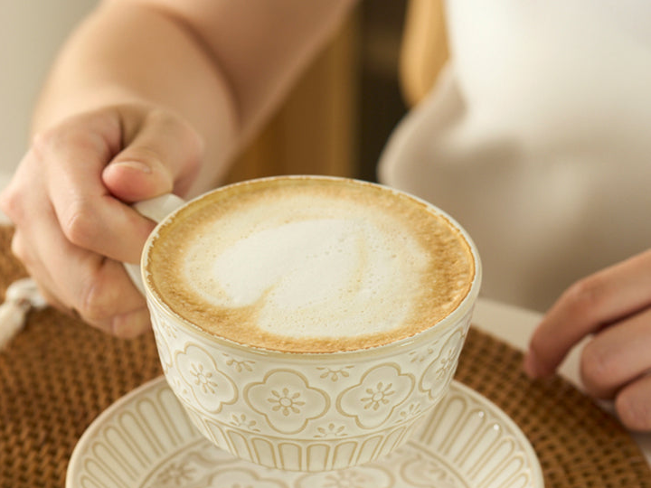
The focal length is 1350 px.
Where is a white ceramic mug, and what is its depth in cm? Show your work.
Pixel: (304, 382)
Edges: (160, 358), (439, 398)
Size in pixels = √((439 - 160)² + (398 - 358)²) = 282 px
True size ≈ 8.3 cm
Depth = focal length · true size / size in pixels = 1350 · 8.3 / 282 = 39.7 cm
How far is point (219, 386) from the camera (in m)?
0.400
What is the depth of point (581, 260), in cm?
63.3
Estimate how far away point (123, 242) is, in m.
0.456
